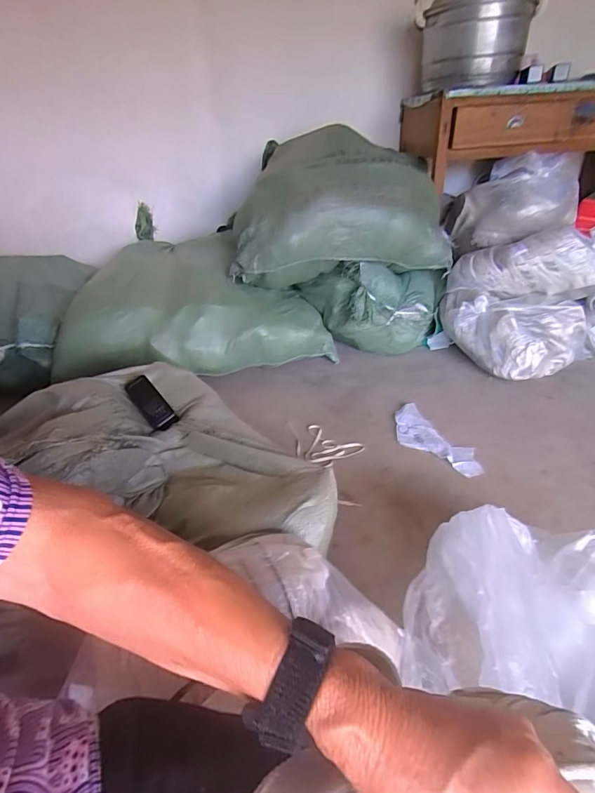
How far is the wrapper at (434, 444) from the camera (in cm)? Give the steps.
Endpoints: (395, 412), (480, 475)
True span: about 28.5 cm
Span in the image = sqrt((480 - 395)^2 + (475 - 412)^2) = 106 px
Focal length: about 410 px
Depth = focal length * true span / span in the image = 410 * 28.5 / 106 = 110.2 cm
